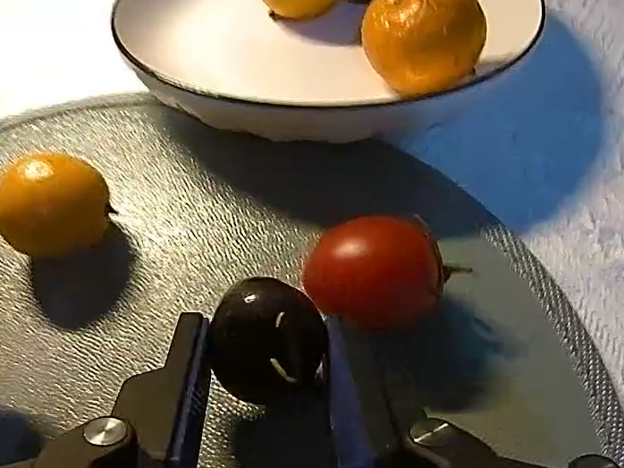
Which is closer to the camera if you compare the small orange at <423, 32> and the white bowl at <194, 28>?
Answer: Pretty sure it's the small orange.
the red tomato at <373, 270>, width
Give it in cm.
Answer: Just about 3.4 centimetres.
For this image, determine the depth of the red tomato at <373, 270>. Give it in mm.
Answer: That's 123 millimetres.
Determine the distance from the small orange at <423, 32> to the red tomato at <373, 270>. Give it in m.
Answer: 0.085 metres or so.
